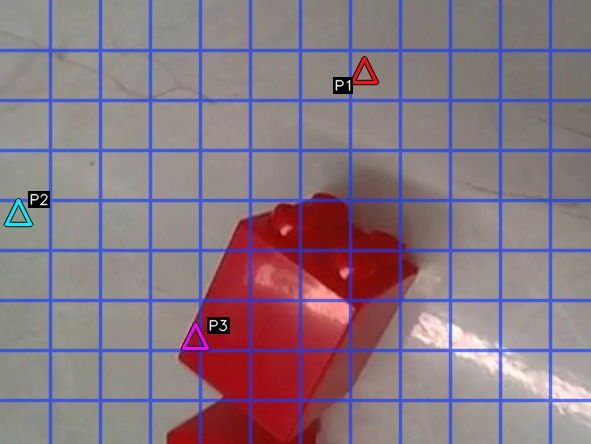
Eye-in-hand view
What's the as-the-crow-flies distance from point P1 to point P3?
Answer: approx. 7.0 cm
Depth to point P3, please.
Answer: approx. 17.2 cm
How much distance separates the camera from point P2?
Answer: approx. 23.9 cm
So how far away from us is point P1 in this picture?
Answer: approx. 17.5 cm
